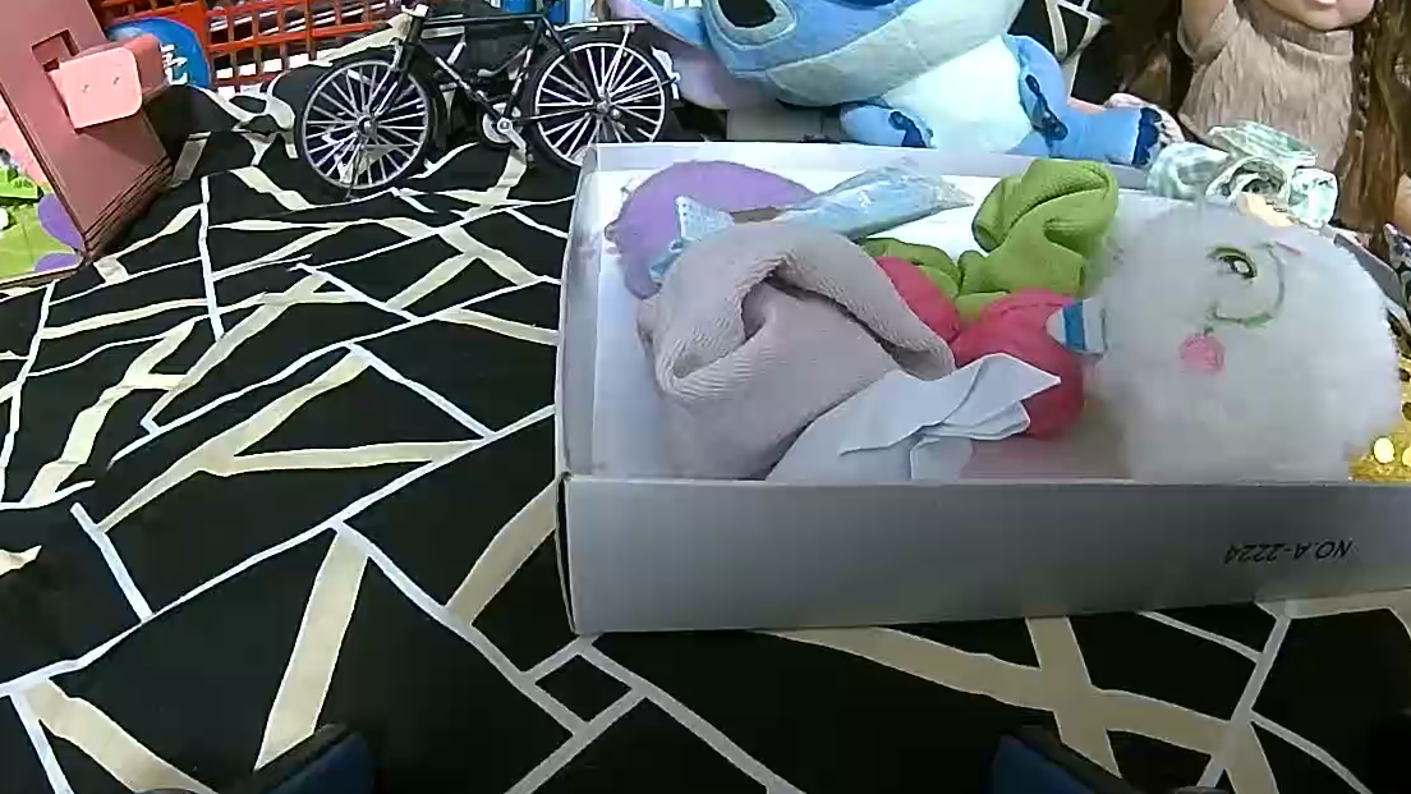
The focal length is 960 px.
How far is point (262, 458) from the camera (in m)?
0.227
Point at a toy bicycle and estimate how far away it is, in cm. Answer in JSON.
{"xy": [548, 88], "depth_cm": 41.9}
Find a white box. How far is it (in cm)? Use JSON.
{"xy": [655, 550], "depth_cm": 16.8}
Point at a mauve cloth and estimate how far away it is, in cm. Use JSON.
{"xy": [768, 325], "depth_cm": 17.6}
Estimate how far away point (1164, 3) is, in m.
0.387
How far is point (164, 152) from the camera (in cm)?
42.5
